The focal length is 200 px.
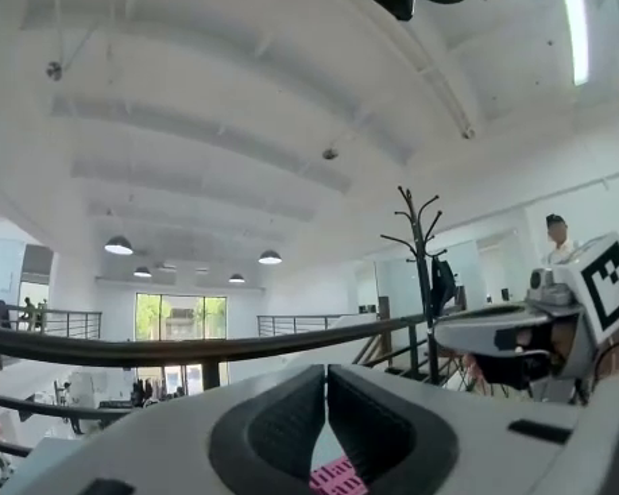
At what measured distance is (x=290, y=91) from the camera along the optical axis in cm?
214.7

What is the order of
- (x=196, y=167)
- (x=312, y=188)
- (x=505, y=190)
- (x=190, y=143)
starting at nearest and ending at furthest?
1. (x=505, y=190)
2. (x=190, y=143)
3. (x=196, y=167)
4. (x=312, y=188)

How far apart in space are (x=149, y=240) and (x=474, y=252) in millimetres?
8307

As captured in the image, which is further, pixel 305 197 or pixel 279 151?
pixel 305 197

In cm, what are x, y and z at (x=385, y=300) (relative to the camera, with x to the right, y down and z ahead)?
(137.4, 95.4, 346.8)

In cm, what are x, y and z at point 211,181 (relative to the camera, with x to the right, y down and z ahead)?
(-206.2, -139.8, 400.8)

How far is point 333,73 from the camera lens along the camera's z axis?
2085 millimetres

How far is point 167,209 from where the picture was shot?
4427mm

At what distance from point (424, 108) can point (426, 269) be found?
277.4 cm

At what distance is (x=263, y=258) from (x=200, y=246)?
9.167ft

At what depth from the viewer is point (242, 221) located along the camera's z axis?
5.327 m

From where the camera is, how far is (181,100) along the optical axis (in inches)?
90.27

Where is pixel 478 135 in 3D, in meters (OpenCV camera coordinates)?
(2.616, -1.841, 2.422)

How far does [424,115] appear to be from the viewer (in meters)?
2.504

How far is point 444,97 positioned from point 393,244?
8.401 feet

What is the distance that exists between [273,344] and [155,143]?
153.98 inches

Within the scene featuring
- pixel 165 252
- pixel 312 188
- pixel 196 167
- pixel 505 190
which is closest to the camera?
pixel 505 190

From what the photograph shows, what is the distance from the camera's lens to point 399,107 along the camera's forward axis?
8.074 feet

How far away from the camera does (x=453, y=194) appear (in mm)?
2741

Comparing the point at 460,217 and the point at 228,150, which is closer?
the point at 460,217

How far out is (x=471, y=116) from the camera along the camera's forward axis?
7.052ft

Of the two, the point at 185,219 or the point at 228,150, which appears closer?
the point at 228,150

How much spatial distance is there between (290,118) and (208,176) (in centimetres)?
208.4
